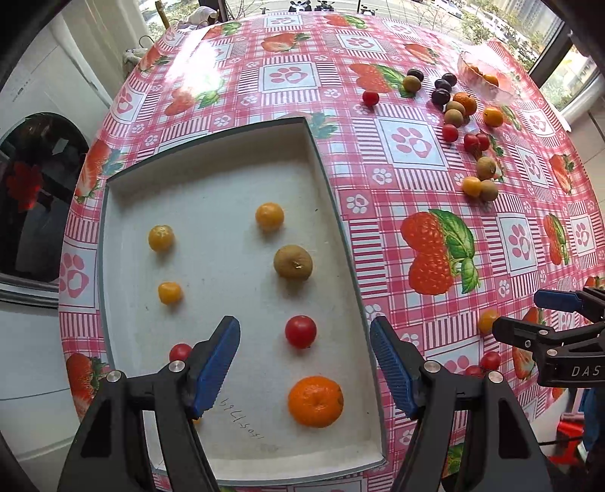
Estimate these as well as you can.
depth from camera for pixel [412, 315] 17.6 cm
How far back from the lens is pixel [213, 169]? 19.9 cm
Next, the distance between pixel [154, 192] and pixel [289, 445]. 26.6 cm
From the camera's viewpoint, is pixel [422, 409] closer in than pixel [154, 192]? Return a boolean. True
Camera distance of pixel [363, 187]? 19.9 cm
